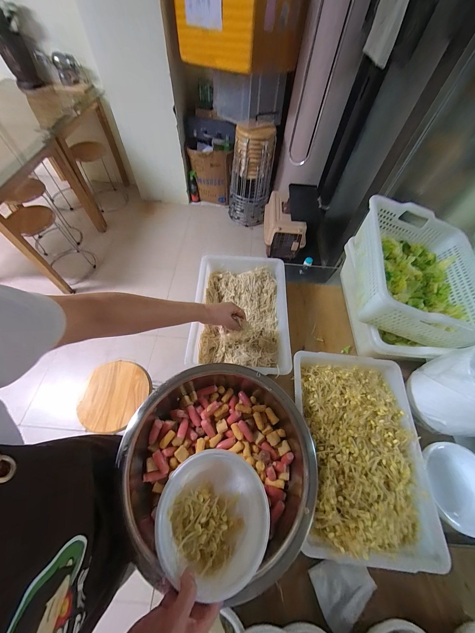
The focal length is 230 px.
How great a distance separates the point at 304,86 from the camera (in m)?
1.62

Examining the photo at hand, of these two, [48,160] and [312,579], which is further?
[48,160]

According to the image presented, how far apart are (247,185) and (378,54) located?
1285 mm

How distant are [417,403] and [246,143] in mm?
2277

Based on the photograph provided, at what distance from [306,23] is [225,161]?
1.04 meters

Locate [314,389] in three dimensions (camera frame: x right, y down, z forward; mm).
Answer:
(195, 187, 581)

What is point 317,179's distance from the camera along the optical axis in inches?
71.73

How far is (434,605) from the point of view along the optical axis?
0.47m

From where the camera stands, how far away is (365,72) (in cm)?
116.6

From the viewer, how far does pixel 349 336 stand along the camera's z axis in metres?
0.72

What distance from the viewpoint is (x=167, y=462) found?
50.3 centimetres

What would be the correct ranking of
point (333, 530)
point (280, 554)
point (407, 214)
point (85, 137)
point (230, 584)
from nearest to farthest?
point (230, 584)
point (280, 554)
point (333, 530)
point (407, 214)
point (85, 137)

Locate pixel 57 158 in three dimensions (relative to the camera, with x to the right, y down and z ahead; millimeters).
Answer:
(-1333, -1170, 1696)

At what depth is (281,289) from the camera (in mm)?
761

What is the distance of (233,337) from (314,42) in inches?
82.06

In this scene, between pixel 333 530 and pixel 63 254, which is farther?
pixel 63 254

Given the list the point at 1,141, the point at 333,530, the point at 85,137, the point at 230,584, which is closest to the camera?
the point at 230,584

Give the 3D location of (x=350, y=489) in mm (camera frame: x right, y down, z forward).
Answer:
(227, 348, 459)

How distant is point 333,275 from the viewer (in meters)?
1.63

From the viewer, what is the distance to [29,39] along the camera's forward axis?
140.7 cm

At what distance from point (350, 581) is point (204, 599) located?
367 millimetres

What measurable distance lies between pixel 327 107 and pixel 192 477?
7.383 ft

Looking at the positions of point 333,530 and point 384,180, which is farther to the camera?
point 384,180
